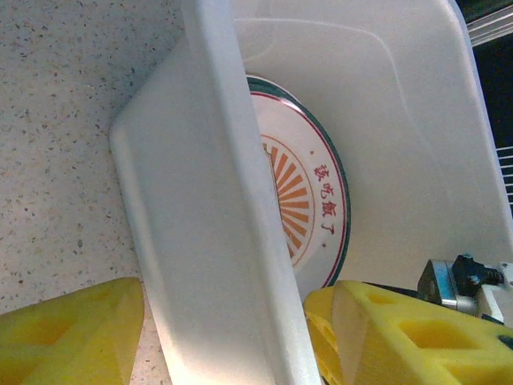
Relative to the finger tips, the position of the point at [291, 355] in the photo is lower.
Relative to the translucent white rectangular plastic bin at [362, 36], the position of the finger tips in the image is lower.
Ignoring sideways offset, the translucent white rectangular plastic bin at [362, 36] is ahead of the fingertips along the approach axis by 20.4cm.
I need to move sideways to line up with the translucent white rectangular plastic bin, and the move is 9.1cm to the right.
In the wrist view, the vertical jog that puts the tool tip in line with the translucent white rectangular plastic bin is 4.6cm up.
